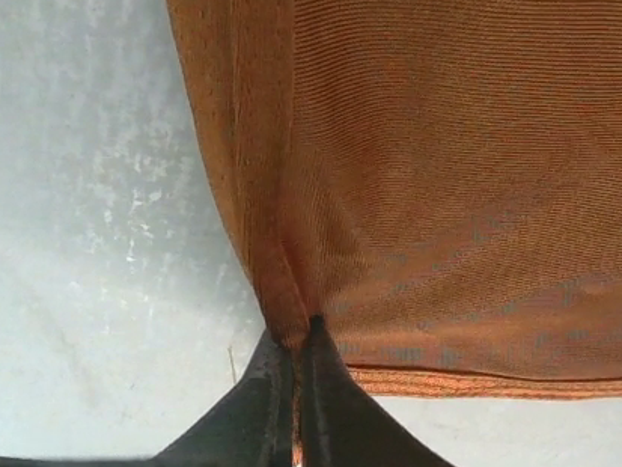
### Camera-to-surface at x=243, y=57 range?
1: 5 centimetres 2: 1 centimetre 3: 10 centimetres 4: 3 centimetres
3

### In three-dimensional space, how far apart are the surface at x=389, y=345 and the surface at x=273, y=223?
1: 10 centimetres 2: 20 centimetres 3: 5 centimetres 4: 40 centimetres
3

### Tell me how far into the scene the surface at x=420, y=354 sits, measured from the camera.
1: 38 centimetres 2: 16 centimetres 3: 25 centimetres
2

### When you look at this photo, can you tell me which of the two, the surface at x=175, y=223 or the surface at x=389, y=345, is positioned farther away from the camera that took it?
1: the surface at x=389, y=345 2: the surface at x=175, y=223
1

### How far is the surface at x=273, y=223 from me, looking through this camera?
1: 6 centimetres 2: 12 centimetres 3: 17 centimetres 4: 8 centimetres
2

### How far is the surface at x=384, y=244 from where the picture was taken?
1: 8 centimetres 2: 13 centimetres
2

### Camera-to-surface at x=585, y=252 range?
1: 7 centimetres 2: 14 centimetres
2

